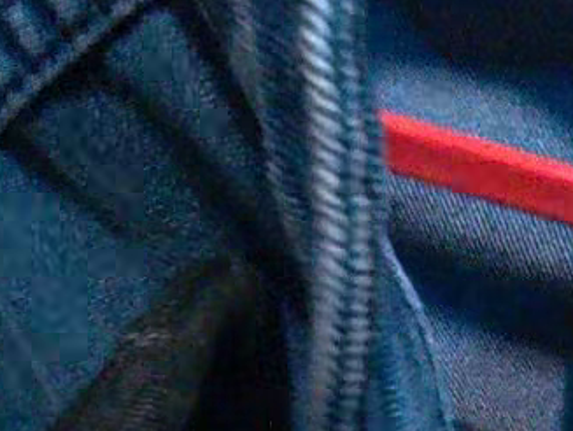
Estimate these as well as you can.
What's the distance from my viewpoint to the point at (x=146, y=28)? 0.091 m
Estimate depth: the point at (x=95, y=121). 0.095 m
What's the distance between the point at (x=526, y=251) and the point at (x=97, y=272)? 0.063 m
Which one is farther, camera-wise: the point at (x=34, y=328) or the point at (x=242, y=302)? the point at (x=34, y=328)
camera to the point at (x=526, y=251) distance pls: 0.100 m
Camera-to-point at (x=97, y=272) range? 0.106 m
